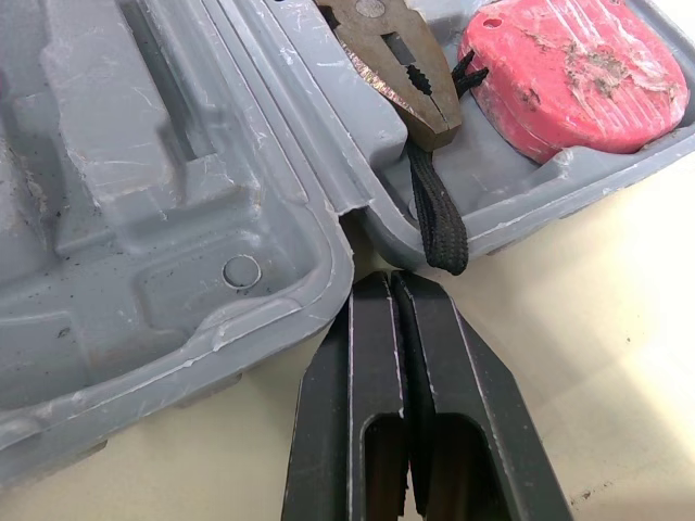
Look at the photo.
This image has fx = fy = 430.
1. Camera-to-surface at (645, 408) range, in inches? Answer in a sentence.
It's 4.0 in away.
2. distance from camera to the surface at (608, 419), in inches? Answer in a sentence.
It's about 3.9 in away.
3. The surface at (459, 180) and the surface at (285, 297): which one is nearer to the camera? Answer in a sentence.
Pretty sure it's the surface at (285, 297).
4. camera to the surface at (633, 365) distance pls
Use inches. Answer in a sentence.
I'd estimate 4.2 in.
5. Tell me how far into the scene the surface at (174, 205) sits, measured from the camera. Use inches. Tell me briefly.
3.5 in.
